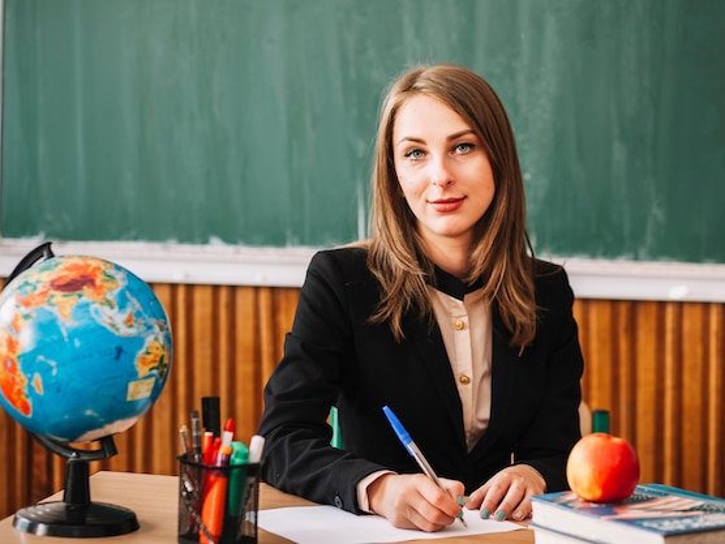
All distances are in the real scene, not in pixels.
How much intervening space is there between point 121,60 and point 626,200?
1686mm

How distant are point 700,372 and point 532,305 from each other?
4.12ft

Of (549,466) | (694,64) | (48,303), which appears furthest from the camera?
(694,64)

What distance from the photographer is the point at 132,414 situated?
144 cm

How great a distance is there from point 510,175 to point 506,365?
39 cm

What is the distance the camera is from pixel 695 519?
1215mm

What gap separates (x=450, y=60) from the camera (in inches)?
128

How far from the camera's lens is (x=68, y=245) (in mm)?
3460

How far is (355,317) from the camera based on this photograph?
6.63 feet

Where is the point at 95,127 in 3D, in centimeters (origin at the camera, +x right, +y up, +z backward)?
(-89, 48, -345)

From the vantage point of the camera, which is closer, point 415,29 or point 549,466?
point 549,466

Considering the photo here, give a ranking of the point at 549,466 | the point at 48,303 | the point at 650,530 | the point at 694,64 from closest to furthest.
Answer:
the point at 650,530, the point at 48,303, the point at 549,466, the point at 694,64

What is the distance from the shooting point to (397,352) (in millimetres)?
2006

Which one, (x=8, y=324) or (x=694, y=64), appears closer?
(x=8, y=324)

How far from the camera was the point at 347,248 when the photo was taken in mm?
2144

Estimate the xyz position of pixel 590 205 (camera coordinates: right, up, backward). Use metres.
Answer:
(0.70, 0.20, -3.21)

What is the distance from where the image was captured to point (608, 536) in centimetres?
122

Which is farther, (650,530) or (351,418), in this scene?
(351,418)

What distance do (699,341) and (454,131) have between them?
1.47 meters

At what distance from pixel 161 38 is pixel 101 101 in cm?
29

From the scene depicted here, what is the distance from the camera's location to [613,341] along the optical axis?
10.5 ft

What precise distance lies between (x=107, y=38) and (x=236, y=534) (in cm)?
246

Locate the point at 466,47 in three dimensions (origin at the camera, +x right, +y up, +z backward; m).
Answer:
(0.32, 0.70, -3.25)
